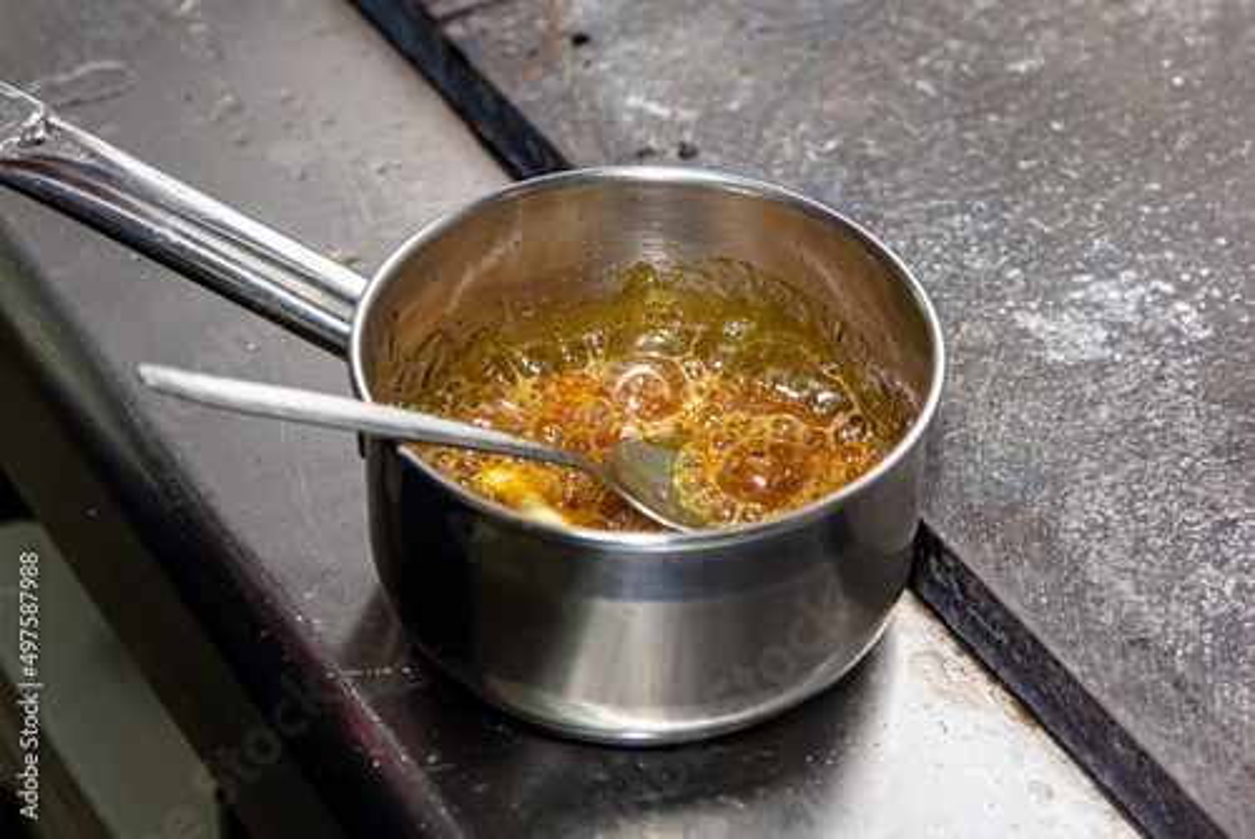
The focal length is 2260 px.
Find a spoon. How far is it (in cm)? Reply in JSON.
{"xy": [385, 420], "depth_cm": 63.0}
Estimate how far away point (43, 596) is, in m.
0.896
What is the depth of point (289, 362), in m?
0.828
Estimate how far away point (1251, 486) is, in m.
0.761
